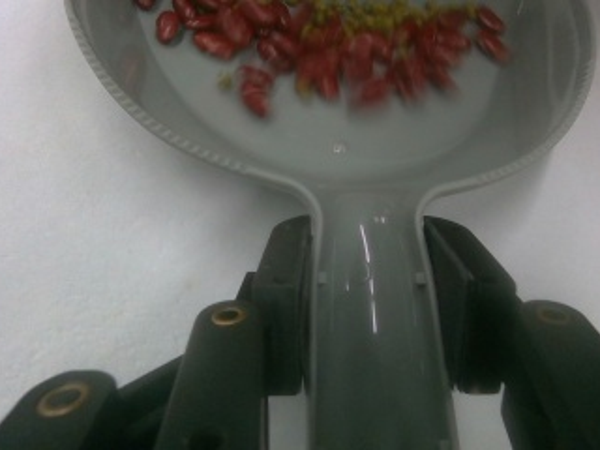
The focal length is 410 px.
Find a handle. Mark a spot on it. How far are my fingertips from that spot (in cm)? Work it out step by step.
Where the fingertips would meet: at (363, 252), depth ≈ 11.4 cm
Handle: at (379, 387), depth ≈ 7.3 cm
Forward = object depth - fingertip depth = 7.3 - 11.4 = -4.1 cm
Right of the fingertips ≈ 0.0 cm
Down from the fingertips ≈ 2.2 cm
Distance = sqrt(forward^2 + right^2 + down^2) = sqrt((-4.1)^2 + 0.0^2 + 2.2^2) = 4.7 cm
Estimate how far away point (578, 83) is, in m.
0.131
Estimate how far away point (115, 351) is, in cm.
11.3
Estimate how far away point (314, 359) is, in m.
0.077
